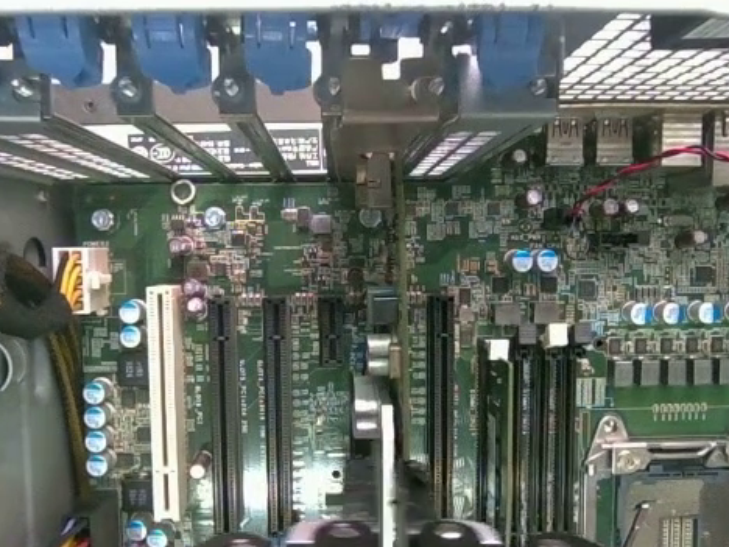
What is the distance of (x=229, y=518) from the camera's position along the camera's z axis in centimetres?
23.0

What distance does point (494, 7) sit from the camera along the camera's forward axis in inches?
3.22

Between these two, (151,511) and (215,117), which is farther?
(151,511)

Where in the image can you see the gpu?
[379,363]

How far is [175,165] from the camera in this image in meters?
0.199

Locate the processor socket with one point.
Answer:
(675, 511)

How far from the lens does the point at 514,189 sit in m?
0.232

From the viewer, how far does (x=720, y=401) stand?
0.239 m

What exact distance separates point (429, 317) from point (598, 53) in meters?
0.111

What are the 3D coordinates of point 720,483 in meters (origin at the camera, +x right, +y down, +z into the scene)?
(0.140, 0.083, 0.239)

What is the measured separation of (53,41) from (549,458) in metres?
0.212

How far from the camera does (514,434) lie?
0.234 meters

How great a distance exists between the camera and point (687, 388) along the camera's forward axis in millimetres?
238

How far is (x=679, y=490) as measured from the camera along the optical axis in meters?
0.238

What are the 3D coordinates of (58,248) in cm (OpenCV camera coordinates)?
(-10.3, -0.8, 20.4)

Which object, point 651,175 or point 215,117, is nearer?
point 215,117

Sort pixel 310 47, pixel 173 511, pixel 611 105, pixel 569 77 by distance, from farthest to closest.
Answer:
pixel 173 511 → pixel 611 105 → pixel 569 77 → pixel 310 47

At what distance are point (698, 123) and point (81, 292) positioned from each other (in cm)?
21.4

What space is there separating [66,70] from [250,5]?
0.051m
